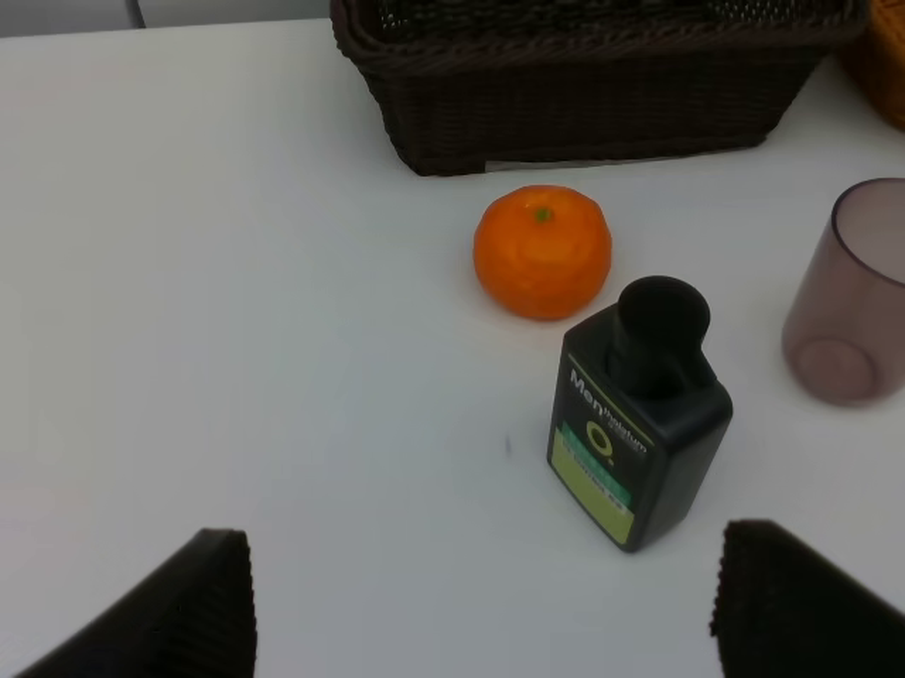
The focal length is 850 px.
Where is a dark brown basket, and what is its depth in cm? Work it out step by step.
Pixel: (478, 84)
Edge pixels: (369, 87), (799, 87)
Size in the image = 799 - 369 = 430 px
Physical size ≈ 25.0 cm
Distance from the camera = focal length · physical size / size in the image = 850 · 25.0 / 430 = 49.4 cm
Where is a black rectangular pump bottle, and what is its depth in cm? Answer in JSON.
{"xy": [642, 408], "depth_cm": 31.5}
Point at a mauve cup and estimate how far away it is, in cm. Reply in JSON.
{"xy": [843, 335], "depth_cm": 39.1}
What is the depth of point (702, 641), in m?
0.364
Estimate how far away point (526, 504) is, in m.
0.401
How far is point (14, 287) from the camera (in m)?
0.475
